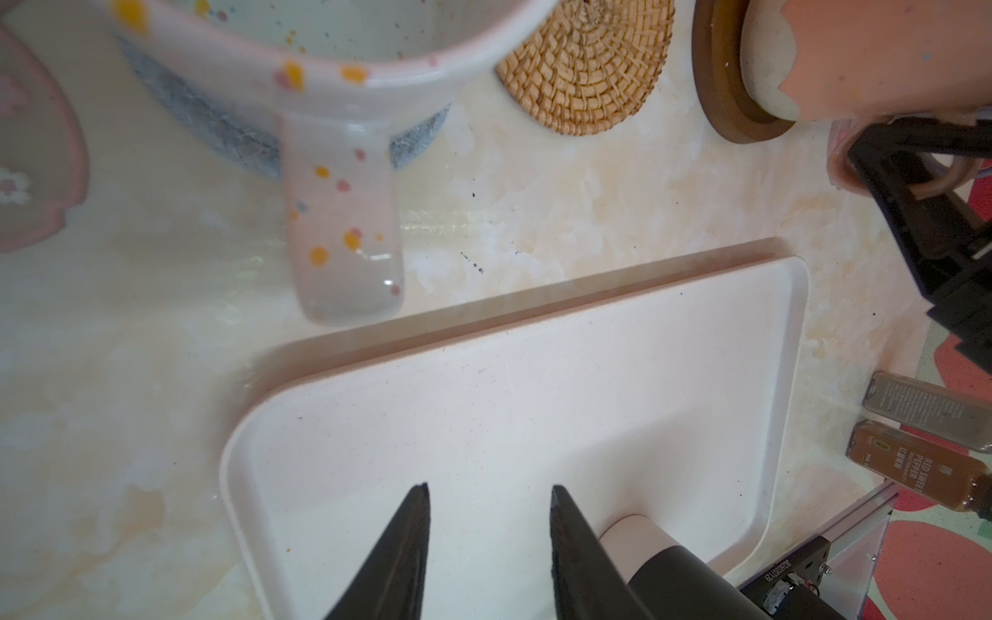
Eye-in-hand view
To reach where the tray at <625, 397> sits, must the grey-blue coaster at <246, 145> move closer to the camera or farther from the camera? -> farther
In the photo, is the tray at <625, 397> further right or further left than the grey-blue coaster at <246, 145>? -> right
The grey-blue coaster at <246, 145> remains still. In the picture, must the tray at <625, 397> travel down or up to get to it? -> up
